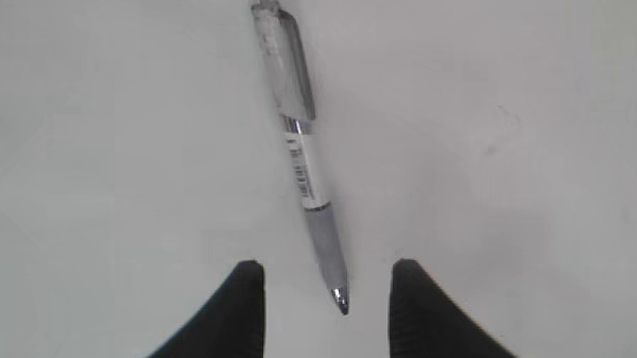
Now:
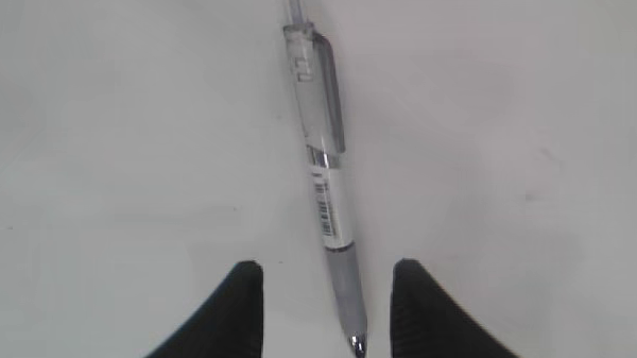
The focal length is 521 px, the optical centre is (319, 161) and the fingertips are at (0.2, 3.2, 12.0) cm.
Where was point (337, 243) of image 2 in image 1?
[314, 204]
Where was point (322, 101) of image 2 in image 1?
[291, 71]
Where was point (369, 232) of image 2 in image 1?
[348, 201]
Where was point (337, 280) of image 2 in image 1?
[316, 238]
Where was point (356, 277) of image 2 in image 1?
[334, 235]
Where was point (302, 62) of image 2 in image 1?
[269, 37]
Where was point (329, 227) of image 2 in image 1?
[306, 189]
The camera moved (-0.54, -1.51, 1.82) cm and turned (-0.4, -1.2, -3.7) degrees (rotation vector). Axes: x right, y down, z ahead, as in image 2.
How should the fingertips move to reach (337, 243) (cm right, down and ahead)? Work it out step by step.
Match in image 1: (314, 204)
Lens distortion: small
Without the rotation = (314, 204) rotated by (0.4, 1.2, 3.7) degrees = (322, 200)
Parallax in y = 200 - 243 = -43 px
Pixels from centre = 200 - 161 = 39 px
Depth = (focal length * move down - pixels from centre * move ahead) / parallax = (521 * (-1.51) - 39 * 1.82) / (-43) = (-786.71 - 70.98) / (-43) = -857.69 / (-43) = 19.9 cm
Right of the camera = (x - centre x) * depth / focal length = (337 - 319) * 19.9 / 521 = 0.7 cm
Down from the camera = (y - centre y) * depth / focal length = (243 - 161) * 19.9 / 521 = 3.1 cm
Offset = (right, down, depth) - fingertips = (0.7, 3.1, 19.9) - (0.2, 3.2, 12.0) = (0.5, -0.1, 7.9) cm
Between the fingers? no
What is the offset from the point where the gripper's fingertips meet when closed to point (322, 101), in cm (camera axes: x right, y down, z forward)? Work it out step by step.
Match in image 1: (291, 71)
Lens distortion: small
Without the rotation = (291, 71) rotated by (0.4, 1.2, 3.7) degrees = (308, 66)
Parallax in y = 66 - 101 = -35 px
Pixels from centre = 66 - 161 = -95 px
Depth = (focal length * move down - pixels from centre * move ahead) / parallax = (521 * (-1.51) - (-95) * 1.82) / (-35) = (-786.71 - (-172.9)) / (-35) = -613.81 / (-35) = 17.5 cm
Right of the camera = (x - centre x) * depth / focal length = (322 - 319) * 17.5 / 521 = 0.1 cm
Down from the camera = (y - centre y) * depth / focal length = (101 - 161) * 17.5 / 521 = -2.0 cm
Offset = (right, down, depth) - fingertips = (0.1, -2.0, 17.5) - (0.2, 3.2, 12.0) = (-0.1, -5.2, 5.5) cm
Between the fingers? no
